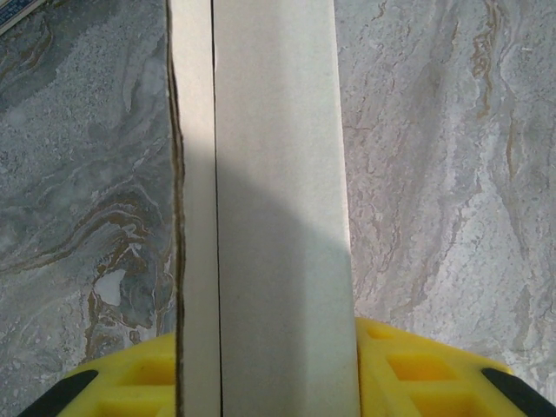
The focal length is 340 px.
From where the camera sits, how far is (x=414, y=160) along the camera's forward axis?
0.661ft

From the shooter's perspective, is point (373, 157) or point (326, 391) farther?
point (373, 157)

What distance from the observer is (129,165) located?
0.21 meters

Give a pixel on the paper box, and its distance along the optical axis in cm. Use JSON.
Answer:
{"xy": [278, 208], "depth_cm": 7.1}

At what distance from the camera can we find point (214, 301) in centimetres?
6.6

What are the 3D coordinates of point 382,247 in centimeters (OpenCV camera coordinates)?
(5.8, 2.2, 19.7)

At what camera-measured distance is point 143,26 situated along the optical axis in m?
0.22

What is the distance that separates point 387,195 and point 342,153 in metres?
0.14

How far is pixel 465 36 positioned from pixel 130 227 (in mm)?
236

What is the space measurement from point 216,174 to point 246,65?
24 millimetres

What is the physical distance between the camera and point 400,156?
20.2 cm

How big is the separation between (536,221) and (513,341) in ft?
0.23

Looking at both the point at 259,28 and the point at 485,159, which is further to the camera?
the point at 485,159

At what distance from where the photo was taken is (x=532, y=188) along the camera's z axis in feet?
0.64

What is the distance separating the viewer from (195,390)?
60 millimetres

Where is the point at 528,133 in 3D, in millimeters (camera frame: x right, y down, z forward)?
(146, -45, 200)

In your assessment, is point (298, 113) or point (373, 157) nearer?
point (298, 113)

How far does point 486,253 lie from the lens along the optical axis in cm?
19.4
